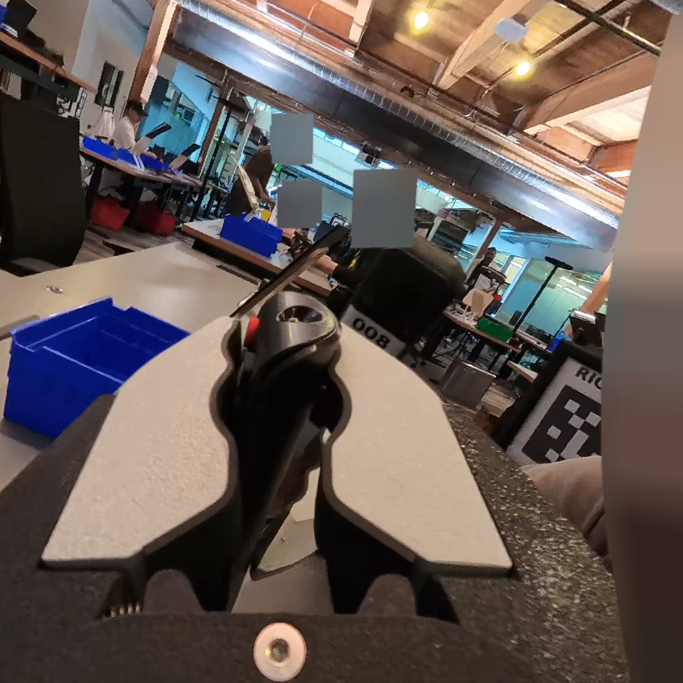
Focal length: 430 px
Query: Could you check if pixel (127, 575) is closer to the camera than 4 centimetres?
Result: No
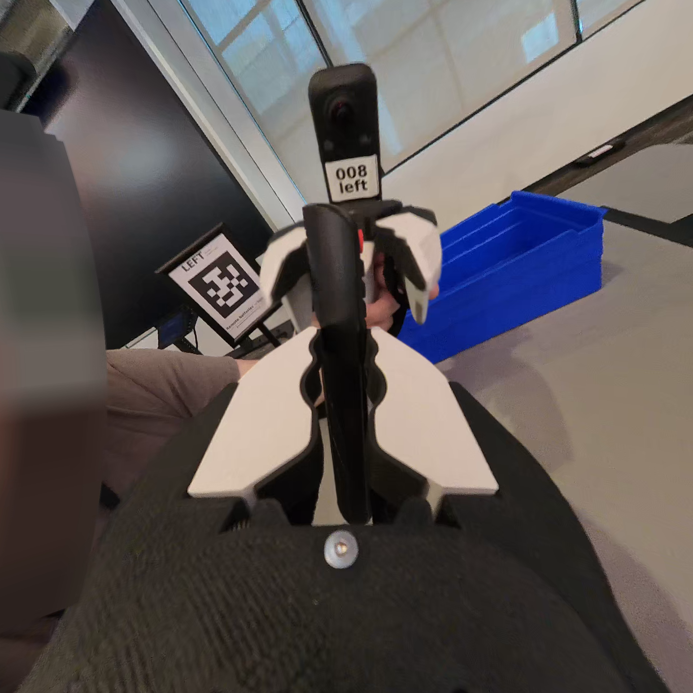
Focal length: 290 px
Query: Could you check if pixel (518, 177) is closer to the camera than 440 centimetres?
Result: Yes
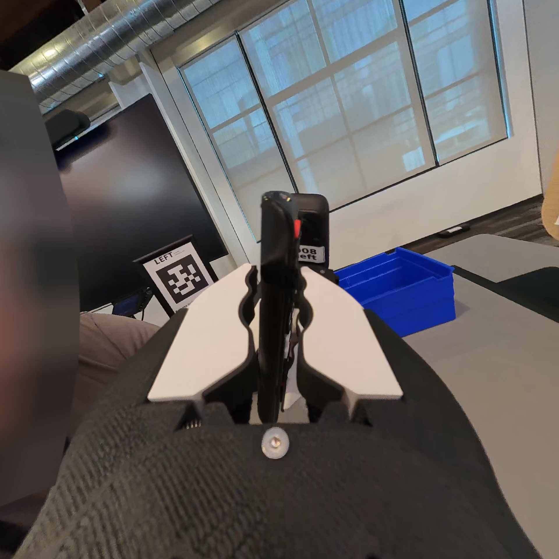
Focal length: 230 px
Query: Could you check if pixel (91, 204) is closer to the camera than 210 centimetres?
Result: Yes
